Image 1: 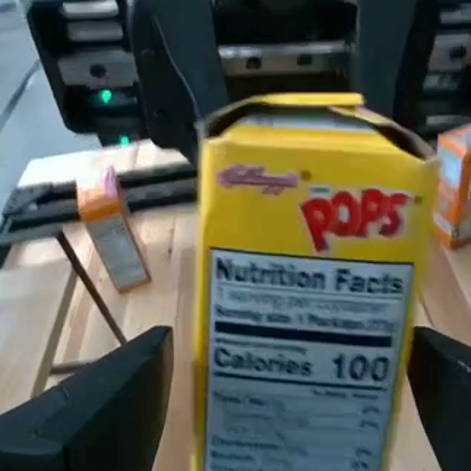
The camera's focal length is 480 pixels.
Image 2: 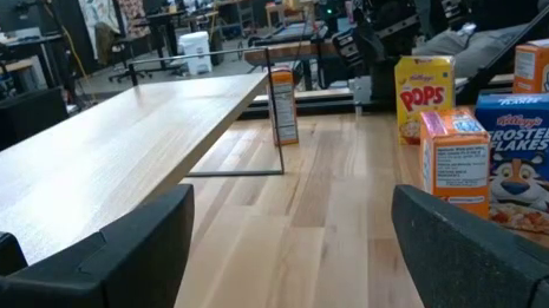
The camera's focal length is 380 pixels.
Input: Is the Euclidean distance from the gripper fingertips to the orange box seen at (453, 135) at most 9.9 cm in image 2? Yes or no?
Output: no
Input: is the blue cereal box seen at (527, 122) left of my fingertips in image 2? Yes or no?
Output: no
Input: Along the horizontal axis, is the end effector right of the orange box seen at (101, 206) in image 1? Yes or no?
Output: yes
